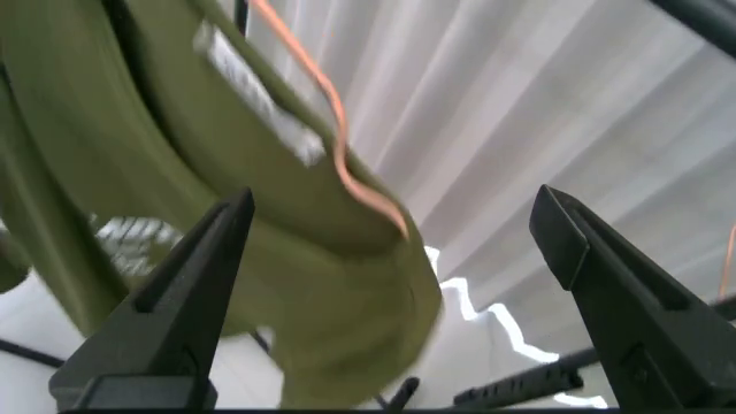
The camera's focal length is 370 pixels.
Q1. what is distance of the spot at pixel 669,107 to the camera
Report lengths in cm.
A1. around 79 cm

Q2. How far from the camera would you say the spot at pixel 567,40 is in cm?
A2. around 84 cm

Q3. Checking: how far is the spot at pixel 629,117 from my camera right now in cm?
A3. around 84 cm

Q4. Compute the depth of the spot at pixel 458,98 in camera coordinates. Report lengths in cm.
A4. around 109 cm

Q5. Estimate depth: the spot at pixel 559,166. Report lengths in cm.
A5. around 100 cm

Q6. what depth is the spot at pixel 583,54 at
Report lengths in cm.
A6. around 84 cm

